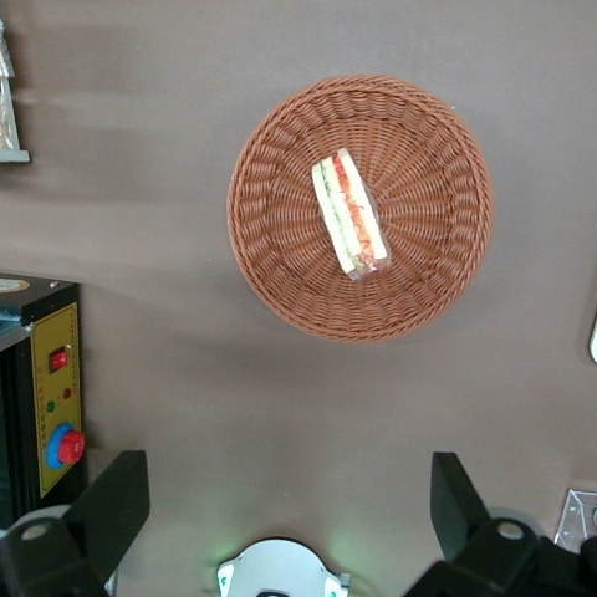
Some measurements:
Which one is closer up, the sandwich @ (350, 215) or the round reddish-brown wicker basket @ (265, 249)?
sandwich

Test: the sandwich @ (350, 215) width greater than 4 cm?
Yes

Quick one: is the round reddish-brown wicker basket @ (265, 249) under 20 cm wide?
No

